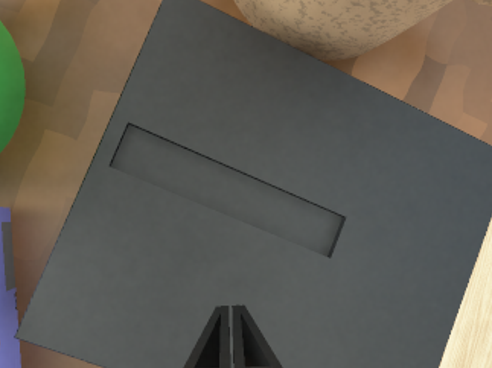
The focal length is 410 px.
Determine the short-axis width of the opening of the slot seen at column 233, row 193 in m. 0.016
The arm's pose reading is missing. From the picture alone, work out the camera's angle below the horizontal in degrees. 78
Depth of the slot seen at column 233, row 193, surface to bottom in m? 0.003
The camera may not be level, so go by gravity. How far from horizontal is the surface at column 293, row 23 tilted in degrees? 85
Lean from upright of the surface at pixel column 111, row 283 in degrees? 90
